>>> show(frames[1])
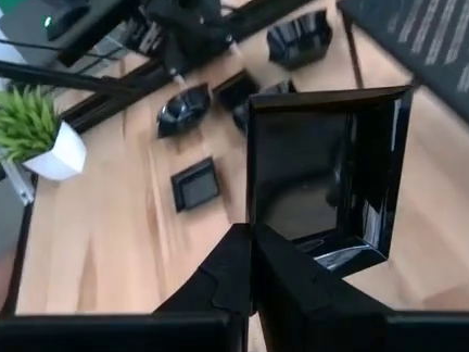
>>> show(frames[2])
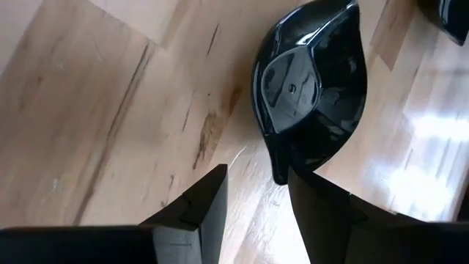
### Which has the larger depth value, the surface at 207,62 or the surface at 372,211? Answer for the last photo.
The surface at 207,62.

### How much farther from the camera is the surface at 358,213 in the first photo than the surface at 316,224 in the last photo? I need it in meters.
0.056 m.

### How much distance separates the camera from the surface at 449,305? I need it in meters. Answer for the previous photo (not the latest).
0.267 m.

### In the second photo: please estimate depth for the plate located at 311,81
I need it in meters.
0.138 m.

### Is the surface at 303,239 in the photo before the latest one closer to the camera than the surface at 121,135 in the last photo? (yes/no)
No.

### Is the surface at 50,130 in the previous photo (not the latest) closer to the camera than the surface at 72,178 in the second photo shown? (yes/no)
No.

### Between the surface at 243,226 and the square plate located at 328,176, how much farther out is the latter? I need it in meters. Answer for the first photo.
0.026 m.

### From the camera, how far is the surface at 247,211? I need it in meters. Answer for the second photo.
0.145 m.

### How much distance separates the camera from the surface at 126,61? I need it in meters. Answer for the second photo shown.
0.098 m.

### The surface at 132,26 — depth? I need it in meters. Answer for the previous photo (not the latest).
0.411 m.

